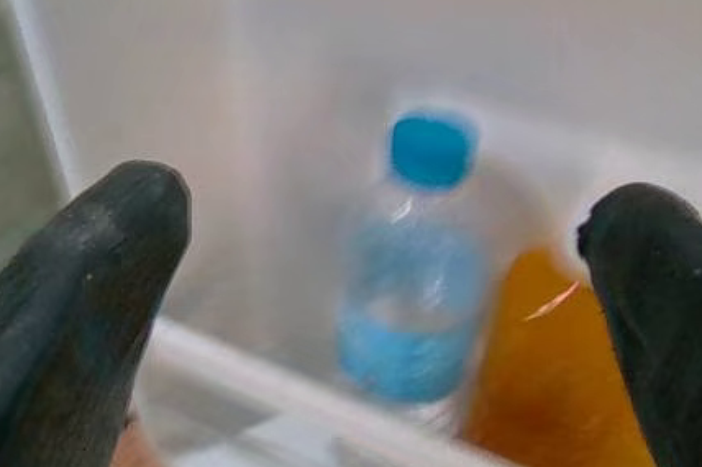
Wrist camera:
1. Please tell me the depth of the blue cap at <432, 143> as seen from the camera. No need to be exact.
It's roughly 0.21 meters from the lens.
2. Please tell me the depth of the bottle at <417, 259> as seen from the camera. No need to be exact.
It's roughly 0.22 meters from the lens.
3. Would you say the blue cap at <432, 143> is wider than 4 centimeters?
no
